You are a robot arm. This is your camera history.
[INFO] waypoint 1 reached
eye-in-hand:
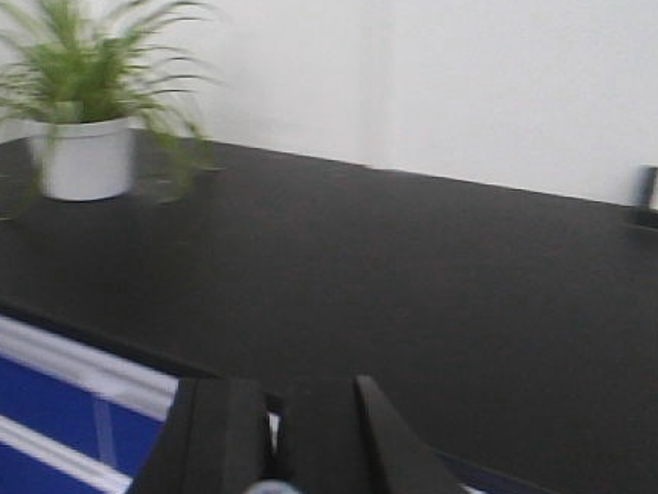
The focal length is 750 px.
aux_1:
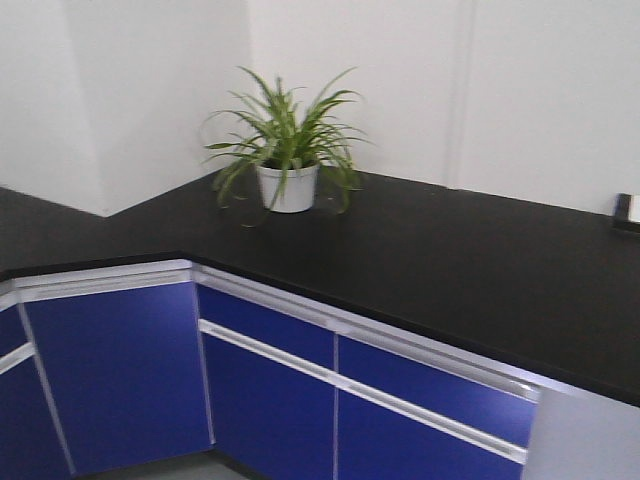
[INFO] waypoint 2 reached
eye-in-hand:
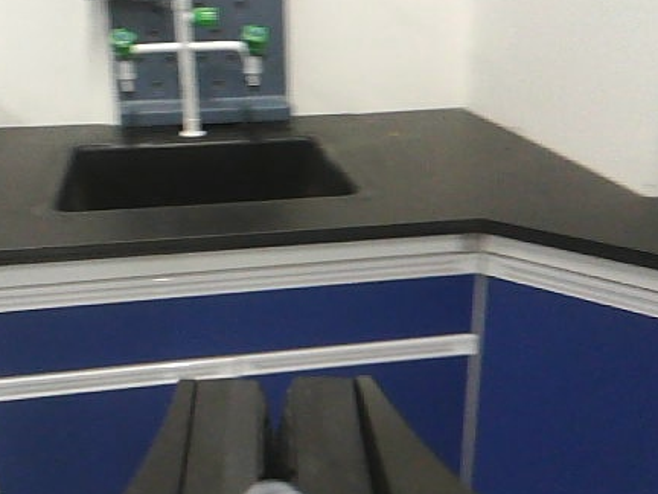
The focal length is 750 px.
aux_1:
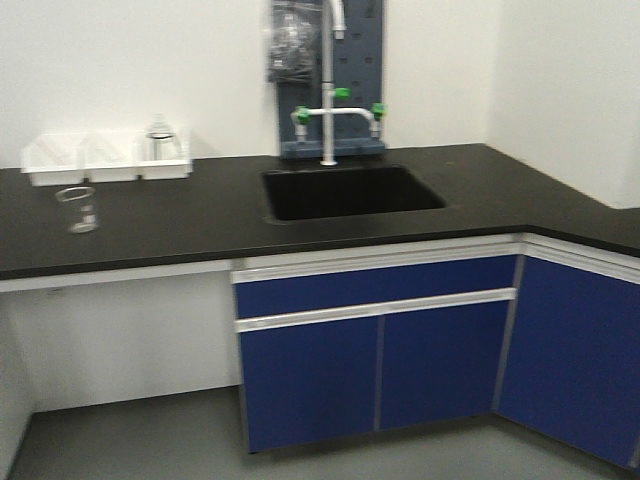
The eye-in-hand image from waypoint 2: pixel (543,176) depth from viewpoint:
1284 mm
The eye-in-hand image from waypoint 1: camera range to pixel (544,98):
1180 mm
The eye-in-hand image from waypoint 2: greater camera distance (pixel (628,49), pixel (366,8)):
pixel (366,8)
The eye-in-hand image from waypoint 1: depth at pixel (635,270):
954 mm
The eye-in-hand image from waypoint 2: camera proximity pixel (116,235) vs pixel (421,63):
pixel (116,235)
